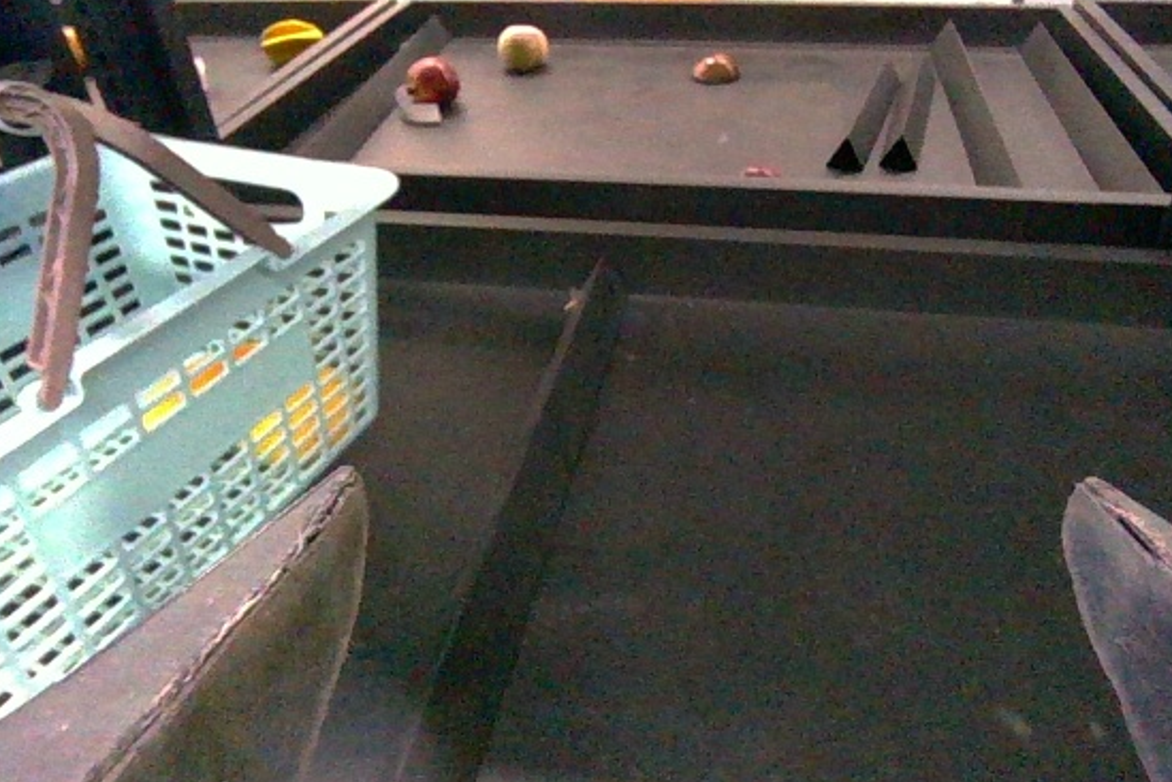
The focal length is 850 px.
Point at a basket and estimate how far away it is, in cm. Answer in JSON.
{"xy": [225, 372], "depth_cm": 45.6}
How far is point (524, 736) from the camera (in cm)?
49.1
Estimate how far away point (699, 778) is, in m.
0.469
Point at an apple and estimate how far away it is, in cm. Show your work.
Location: (434, 84)
Edge pixels: (406, 73), (460, 87)
Apparent size = √((460 - 406)² + (87 - 73)²) = 56 px
Real size ≈ 8.4 cm
Distance = focal length · real size / apparent size = 850 · 8.4 / 56 = 127.5 cm
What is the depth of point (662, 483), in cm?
65.6
